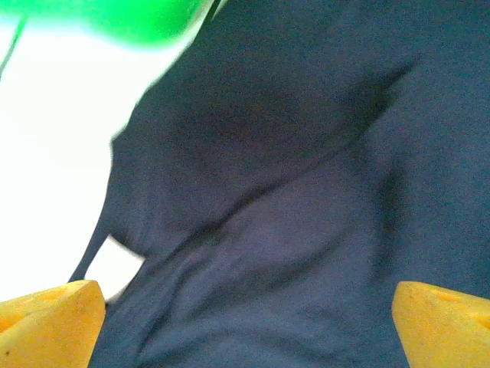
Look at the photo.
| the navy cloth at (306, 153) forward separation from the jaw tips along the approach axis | 102 mm |
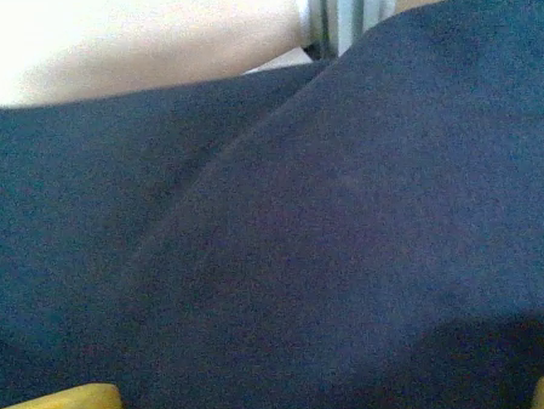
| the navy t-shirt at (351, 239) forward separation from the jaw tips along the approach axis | 23 mm |
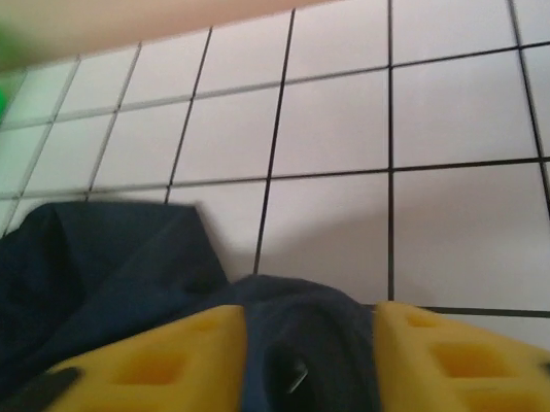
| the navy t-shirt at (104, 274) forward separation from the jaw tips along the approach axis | 198 mm |
